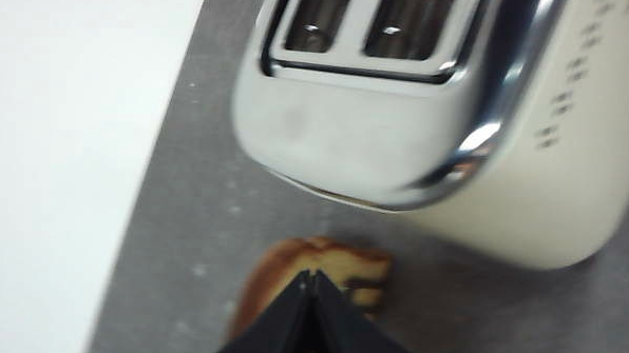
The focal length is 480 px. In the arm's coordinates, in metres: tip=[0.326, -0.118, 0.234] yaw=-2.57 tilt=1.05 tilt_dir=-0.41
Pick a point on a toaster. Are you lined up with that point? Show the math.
Toaster: at (442, 82)
Going straight down, the gripper lands at: (578, 351)
Gap right in the picture ≈ 0.032 m (as if seen from straight overhead; perspective puts the point's pixel left of the landing spot)
Gap up in the picture ≈ 0.068 m
Picture right, in the arm's axes = (cos(yaw), sin(yaw)) = (cos(-2.57), sin(-2.57)) = (-0.841, -0.541)
Picture up, in the arm's axes = (-sin(yaw), cos(yaw)) = (0.541, -0.841)
Move = gap right × picture right + gap up × picture up = 0.032 × (-0.841, -0.541) + 0.068 × (0.541, -0.841) = (0.010, -0.075) m
Target = tip + move = (0.326, -0.118) + (0.010, -0.075) = (0.336, -0.193) m
Length of the move = √(0.010² + (-0.075)²) = 0.076 m
Lined up (within 0.02 m)? 0.076 ≥ 0.02, so no
